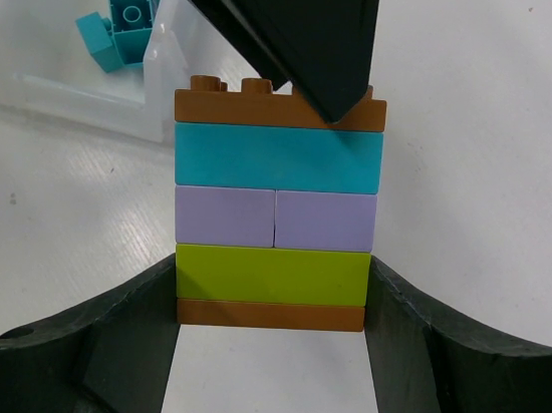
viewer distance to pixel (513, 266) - 31.3 cm.
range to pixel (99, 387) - 8.2 cm.
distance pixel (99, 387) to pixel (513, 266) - 32.6 cm.
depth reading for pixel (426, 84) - 33.3 cm.
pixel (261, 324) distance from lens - 12.5 cm.
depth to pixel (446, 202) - 32.0 cm.
